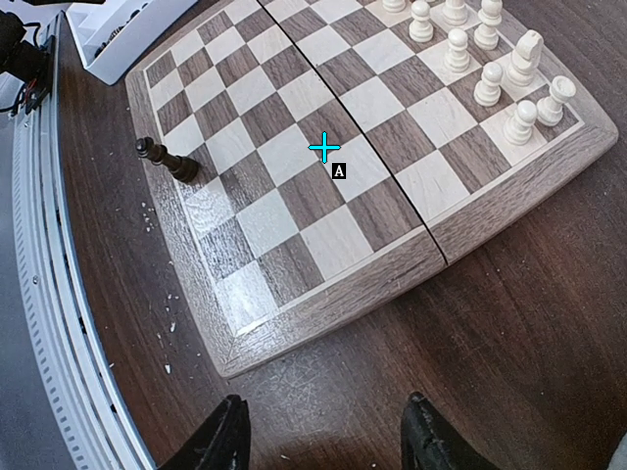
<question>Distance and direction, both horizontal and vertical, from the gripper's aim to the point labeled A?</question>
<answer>Right: 0.1 centimeters, up: 5.7 centimeters.</answer>
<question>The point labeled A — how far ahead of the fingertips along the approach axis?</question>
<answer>12.7 centimeters.</answer>
